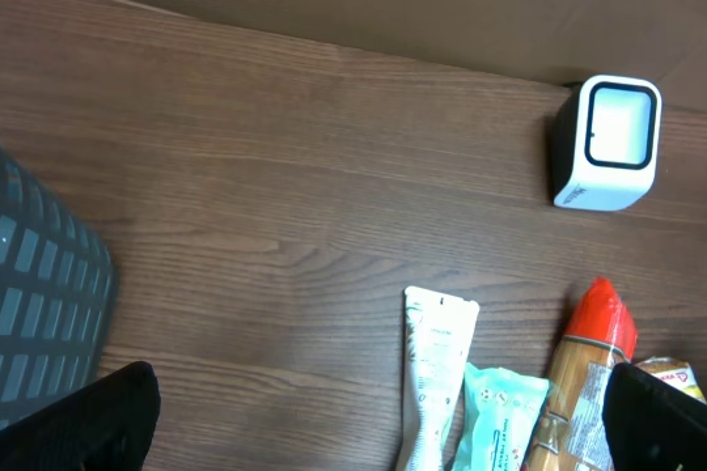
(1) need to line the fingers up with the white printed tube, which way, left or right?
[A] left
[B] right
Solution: B
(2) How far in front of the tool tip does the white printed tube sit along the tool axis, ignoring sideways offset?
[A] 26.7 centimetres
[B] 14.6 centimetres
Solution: A
